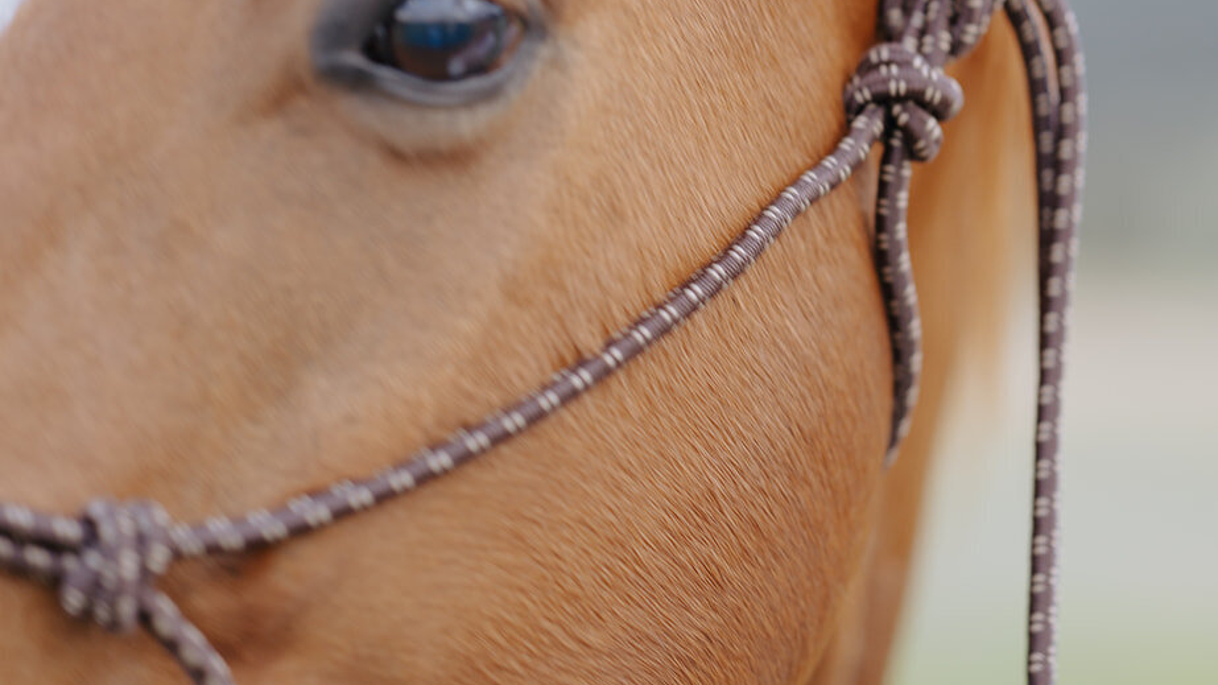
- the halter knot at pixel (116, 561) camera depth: 0.516 meters
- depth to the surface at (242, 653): 0.548 meters
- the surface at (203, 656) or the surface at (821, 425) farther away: the surface at (821, 425)
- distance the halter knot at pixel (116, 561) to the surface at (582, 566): 0.121 meters
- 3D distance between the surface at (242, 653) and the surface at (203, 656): 0.018 meters
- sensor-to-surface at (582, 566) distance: 0.579 meters
